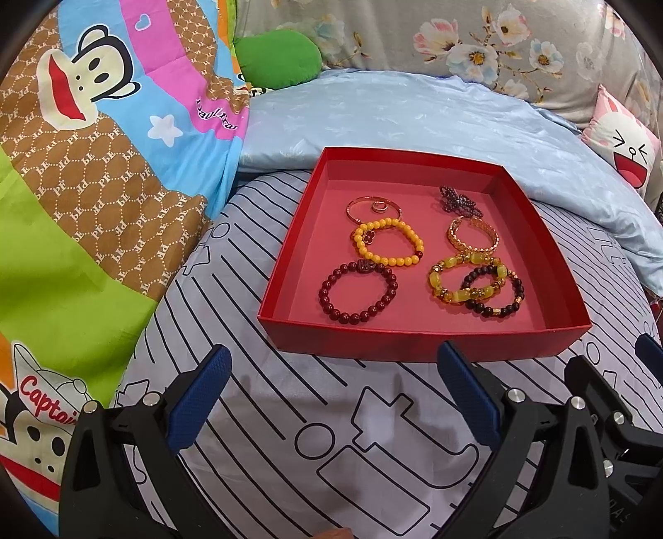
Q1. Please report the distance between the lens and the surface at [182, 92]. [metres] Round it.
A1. 0.31 m

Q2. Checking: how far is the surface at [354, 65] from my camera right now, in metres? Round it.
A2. 0.77 m

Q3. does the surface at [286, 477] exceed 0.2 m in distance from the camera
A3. no

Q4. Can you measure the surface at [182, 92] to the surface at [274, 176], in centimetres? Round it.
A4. 25 cm

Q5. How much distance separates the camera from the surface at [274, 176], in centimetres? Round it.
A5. 34 cm

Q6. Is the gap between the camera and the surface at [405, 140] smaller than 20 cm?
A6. no

